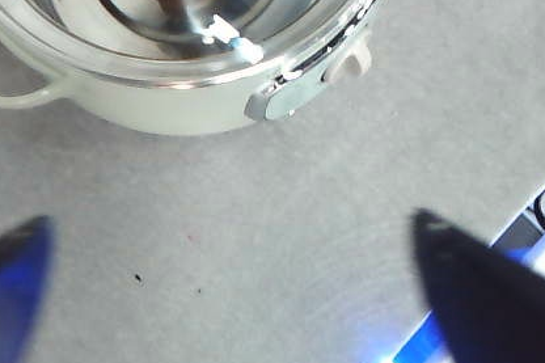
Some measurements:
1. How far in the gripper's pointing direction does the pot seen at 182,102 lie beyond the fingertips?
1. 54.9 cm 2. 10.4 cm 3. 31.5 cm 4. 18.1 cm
4
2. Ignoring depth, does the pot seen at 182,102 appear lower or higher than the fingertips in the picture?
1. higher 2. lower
1
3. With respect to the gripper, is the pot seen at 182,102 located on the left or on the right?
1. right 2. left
2
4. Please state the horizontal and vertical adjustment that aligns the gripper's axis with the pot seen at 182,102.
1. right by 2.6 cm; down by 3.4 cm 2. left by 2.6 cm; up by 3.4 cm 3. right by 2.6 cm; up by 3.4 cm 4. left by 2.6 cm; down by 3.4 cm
4
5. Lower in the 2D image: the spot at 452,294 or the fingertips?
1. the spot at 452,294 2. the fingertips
1
